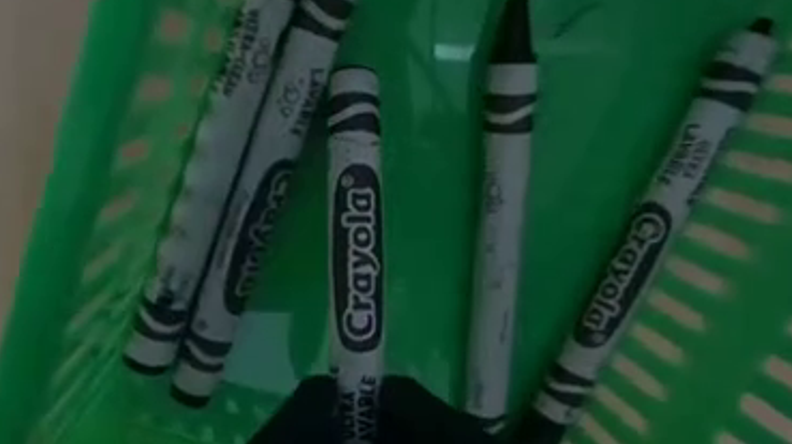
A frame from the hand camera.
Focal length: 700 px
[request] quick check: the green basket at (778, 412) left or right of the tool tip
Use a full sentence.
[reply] The green basket at (778, 412) lies to the gripper's right.
